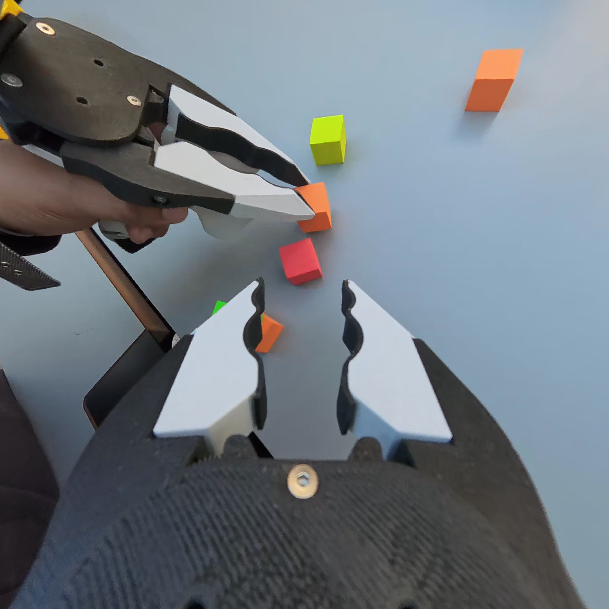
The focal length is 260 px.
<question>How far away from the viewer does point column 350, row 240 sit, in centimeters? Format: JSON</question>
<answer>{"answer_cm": 21.2}</answer>
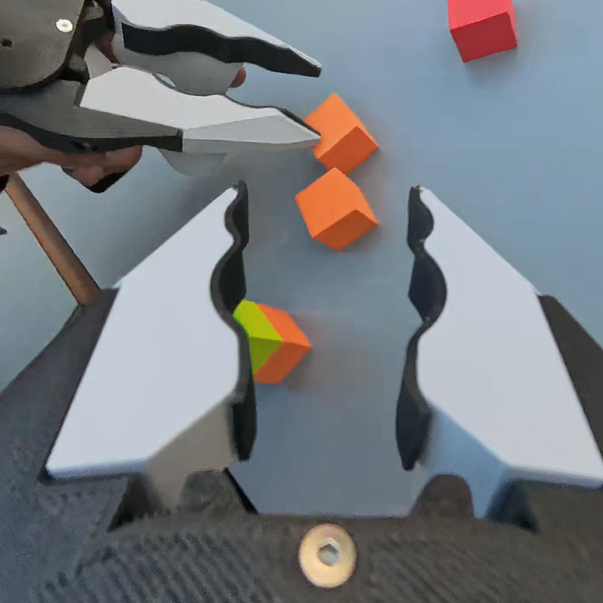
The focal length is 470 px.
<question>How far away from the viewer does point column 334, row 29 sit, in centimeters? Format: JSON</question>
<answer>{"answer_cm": 25.7}</answer>
